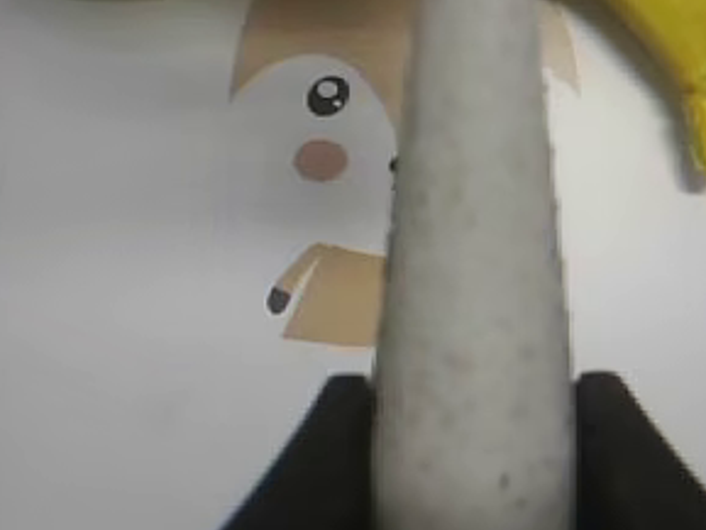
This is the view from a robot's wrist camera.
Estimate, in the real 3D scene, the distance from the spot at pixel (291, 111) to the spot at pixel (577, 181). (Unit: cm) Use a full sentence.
The spot at pixel (577, 181) lies at a distance from the spot at pixel (291, 111) of about 7.4 cm.
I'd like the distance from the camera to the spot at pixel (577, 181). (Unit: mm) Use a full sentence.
Along the camera's viewing axis, the spot at pixel (577, 181) is 297 mm out.
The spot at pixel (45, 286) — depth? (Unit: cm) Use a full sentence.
From the viewpoint of this photo, the spot at pixel (45, 286) is 30.5 cm away.
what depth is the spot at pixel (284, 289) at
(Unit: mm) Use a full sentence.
The distance from the camera to the spot at pixel (284, 289) is 300 mm.
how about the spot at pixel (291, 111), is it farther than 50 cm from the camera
No.
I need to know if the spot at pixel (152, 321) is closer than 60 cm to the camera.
Yes.
